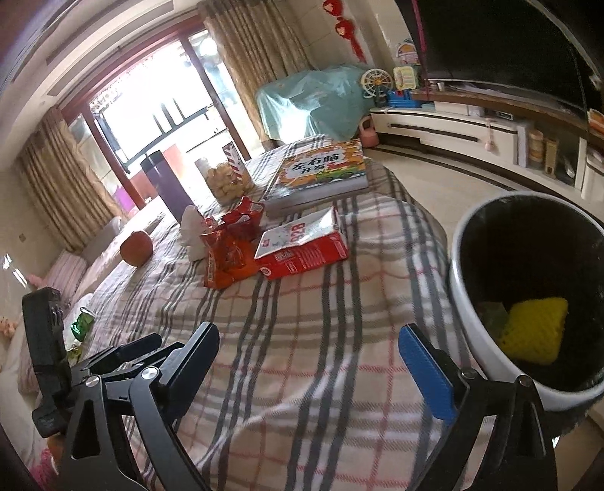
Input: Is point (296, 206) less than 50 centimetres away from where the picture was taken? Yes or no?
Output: Yes.
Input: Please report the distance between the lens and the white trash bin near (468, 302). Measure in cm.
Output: 11.3
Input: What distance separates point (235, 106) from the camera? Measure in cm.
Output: 202.3
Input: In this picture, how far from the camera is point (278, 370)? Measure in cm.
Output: 16.5
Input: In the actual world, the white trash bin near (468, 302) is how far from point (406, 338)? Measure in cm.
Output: 5.3
